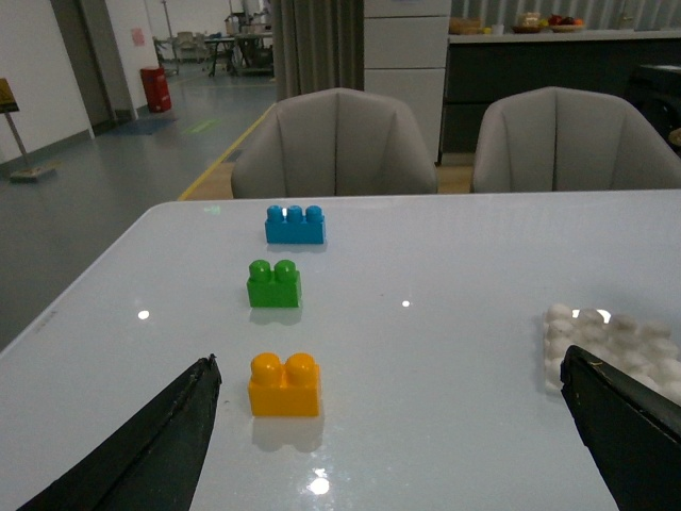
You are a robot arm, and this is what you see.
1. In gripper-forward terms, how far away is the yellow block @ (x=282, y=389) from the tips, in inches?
The yellow block @ (x=282, y=389) is 7.7 in ahead.
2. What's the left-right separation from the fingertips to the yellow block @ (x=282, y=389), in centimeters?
From here, 6.0 cm to the left.
